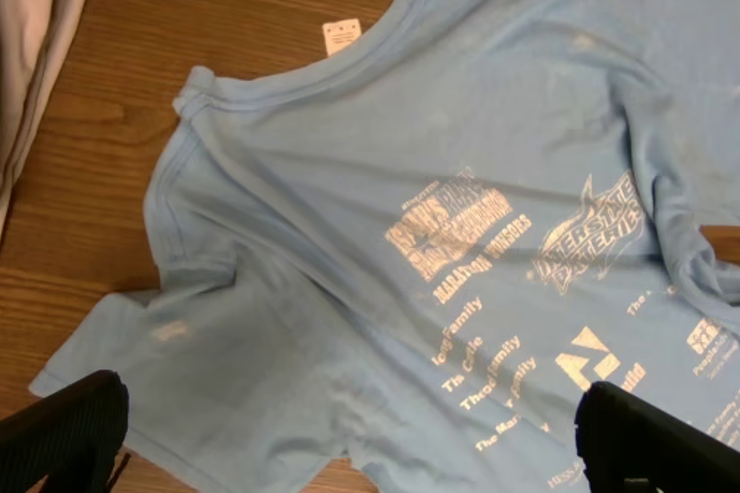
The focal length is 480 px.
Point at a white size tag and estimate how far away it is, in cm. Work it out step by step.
Position in the image: (342, 31)
Endpoints: (324, 40), (360, 33)
Size in the image = sqrt((360 - 324)**2 + (40 - 33)**2) = 37 px
Real size ~ 2.6 cm
Depth = focal length * real size / size in the image = 480 * 2.6 / 37 = 33.7 cm
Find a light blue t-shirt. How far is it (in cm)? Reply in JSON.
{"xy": [433, 198], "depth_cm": 34.4}
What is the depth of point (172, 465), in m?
0.33
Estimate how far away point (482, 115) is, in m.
0.35
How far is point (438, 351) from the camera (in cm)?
34.8
